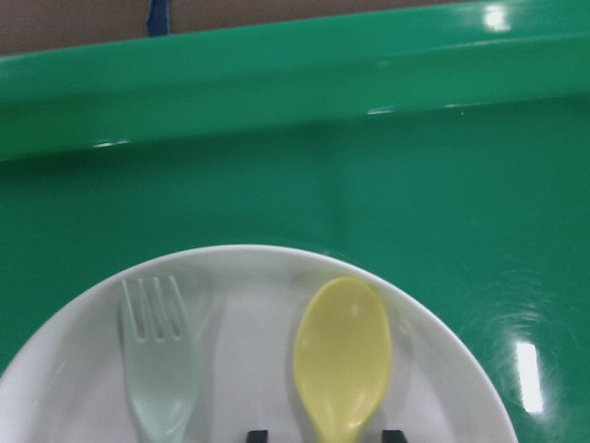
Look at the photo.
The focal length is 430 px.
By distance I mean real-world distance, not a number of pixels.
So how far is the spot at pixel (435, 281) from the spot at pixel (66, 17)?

170 mm

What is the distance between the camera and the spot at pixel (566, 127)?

161 mm

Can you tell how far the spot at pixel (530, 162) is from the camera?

162 mm

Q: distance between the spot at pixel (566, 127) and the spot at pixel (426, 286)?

80 mm

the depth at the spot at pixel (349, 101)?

153 mm

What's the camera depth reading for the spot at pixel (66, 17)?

159 mm

